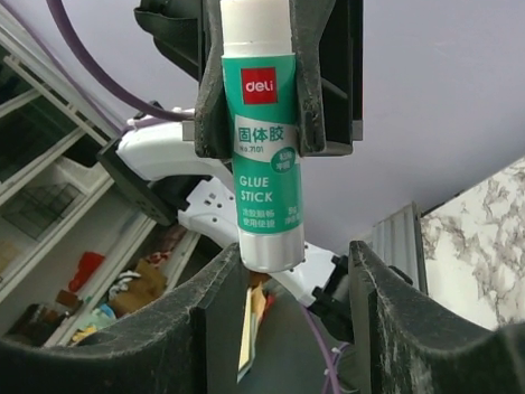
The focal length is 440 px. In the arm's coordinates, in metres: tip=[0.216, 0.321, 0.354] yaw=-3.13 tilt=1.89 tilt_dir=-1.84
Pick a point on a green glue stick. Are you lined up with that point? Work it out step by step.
Green glue stick: pixel (259, 57)
Where the gripper would land if it went straight down: below the image
Gap right in the image ~ 0.037 m
Gap up in the image ~ -0.017 m (as if seen from straight overhead; perspective puts the point's pixel above the landing spot)
Image right, in the arm's axes = (cos(yaw), sin(yaw)) = (cos(-3.13), sin(-3.13)) = (-1.000, -0.012)
Image up, in the arm's axes = (-sin(yaw), cos(yaw)) = (0.012, -1.000)
Move = gap right * image right + gap up * image up = 0.037 * (-1.000, -0.012) + (-0.017) * (0.012, -1.000) = (-0.037, 0.017) m
Target = tip + move = (0.216, 0.321) + (-0.037, 0.017) = (0.179, 0.338) m
Length of the move = sqrt((-0.037)**2 + 0.017**2) = 0.041 m
Lined up (within 0.02 m)? 0.041 >= 0.02, so no
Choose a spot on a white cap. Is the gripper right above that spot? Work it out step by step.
White cap: pixel (253, 7)
Where the gripper would land if it went straight down: below the image
Gap right in the image ~ 0.043 m
Gap up in the image ~ -0.014 m (as if seen from straight overhead; perspective puts the point's pixel above the landing spot)
Image right, in the arm's axes = (cos(yaw), sin(yaw)) = (cos(-3.13), sin(-3.13)) = (-1.000, -0.012)
Image up, in the arm's axes = (-sin(yaw), cos(yaw)) = (0.012, -1.000)
Move = gap right * image right + gap up * image up = 0.043 * (-1.000, -0.012) + (-0.014) * (0.012, -1.000) = (-0.043, 0.013) m
Target = tip + move = (0.216, 0.321) + (-0.043, 0.013) = (0.173, 0.334) m
Length of the move = sqrt((-0.043)**2 + 0.013**2) = 0.045 m
Lined up (within 0.02 m)? 0.045 >= 0.02, so no
